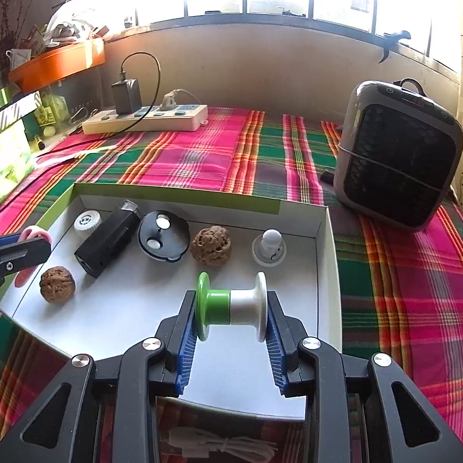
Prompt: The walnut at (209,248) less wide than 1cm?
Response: No.

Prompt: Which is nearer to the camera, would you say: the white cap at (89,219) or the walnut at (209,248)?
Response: The walnut.

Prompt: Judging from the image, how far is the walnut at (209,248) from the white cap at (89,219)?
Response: 11.6cm.

